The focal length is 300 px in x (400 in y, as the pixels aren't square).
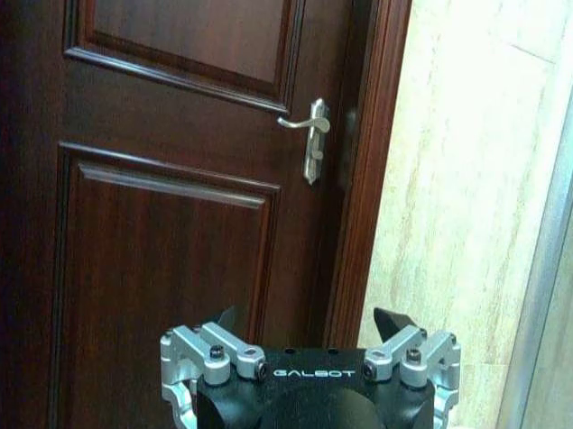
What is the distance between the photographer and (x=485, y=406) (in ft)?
2.638

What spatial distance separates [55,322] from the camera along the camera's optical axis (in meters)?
0.634

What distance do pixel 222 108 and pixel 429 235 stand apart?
0.534 meters

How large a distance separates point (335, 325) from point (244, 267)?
9.26 inches

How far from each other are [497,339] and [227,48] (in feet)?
2.929

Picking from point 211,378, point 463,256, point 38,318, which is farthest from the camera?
point 463,256

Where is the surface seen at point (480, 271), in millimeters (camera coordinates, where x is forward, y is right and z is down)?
(744, 501, 111)

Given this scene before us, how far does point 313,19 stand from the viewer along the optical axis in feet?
2.213

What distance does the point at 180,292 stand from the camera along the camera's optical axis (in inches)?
26.96

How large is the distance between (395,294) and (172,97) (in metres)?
0.607

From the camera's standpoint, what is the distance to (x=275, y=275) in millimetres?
727

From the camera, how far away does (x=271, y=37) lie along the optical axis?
0.659 m

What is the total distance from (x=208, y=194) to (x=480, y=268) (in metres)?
0.695

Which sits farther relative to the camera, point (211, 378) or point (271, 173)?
point (271, 173)

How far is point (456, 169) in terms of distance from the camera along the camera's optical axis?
69.2 cm

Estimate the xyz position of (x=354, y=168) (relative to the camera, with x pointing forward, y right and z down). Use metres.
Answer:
(0.622, 0.144, -0.072)

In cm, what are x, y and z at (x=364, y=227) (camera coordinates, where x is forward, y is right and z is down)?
(62.7, 16.6, 2.1)

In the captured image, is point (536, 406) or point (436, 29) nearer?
point (436, 29)

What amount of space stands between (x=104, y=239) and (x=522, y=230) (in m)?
1.023

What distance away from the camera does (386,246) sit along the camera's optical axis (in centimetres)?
67.4

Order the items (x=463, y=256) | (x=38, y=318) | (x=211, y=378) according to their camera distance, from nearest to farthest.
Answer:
(x=211, y=378) → (x=38, y=318) → (x=463, y=256)

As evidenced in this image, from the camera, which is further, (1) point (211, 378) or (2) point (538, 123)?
(2) point (538, 123)

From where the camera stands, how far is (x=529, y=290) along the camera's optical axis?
78.9cm
